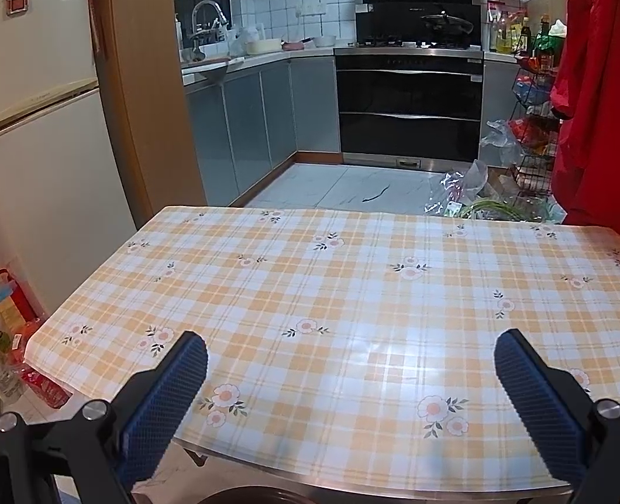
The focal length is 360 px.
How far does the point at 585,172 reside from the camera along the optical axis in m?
0.610

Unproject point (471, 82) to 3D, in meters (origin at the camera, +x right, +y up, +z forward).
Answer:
(0.911, 0.977, 1.754)

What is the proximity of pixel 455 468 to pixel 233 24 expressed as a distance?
3.084 m

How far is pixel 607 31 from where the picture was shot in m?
0.428

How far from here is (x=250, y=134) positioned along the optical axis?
1.896m

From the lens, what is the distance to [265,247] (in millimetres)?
740

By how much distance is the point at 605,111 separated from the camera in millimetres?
511

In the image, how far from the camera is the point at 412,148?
216.2cm

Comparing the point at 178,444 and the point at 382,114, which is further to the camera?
the point at 382,114

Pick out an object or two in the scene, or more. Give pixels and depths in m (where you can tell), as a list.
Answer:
- red apron [615, 82]: 0.468 m
- table [381, 305]: 0.562 m
- black built-in stove [410, 106]: 1.995 m
- cream fridge [30, 94]

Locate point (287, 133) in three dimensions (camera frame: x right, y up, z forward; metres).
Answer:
(-0.159, 0.780, 2.292)

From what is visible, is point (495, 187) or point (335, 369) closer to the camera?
point (335, 369)

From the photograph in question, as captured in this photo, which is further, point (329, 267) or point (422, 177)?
point (422, 177)

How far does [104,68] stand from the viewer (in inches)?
37.12

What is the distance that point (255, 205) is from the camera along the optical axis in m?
2.008

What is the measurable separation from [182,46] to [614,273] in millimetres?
2429

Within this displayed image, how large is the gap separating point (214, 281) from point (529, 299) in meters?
0.562

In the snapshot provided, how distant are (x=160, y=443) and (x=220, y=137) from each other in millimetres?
1739
